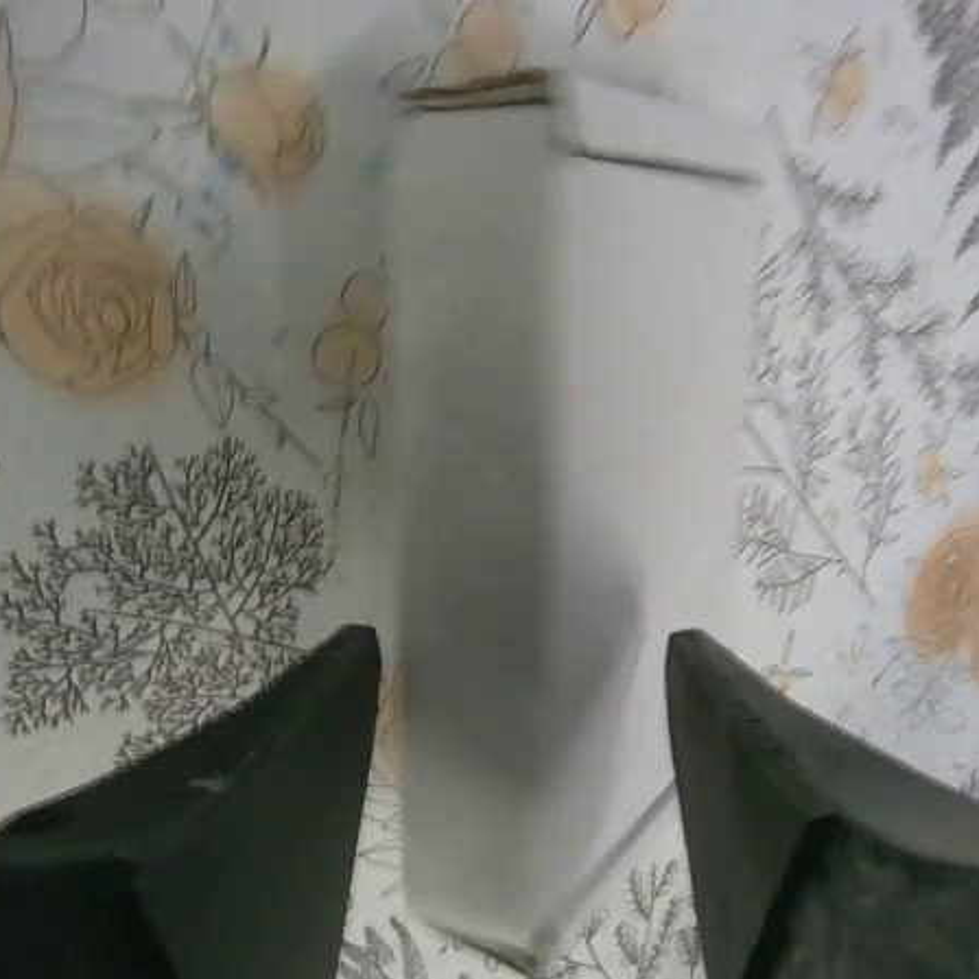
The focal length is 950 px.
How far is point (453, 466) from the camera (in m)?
0.132
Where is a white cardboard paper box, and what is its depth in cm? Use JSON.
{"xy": [575, 219], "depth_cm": 12.4}
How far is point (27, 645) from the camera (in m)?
0.150
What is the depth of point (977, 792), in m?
0.335
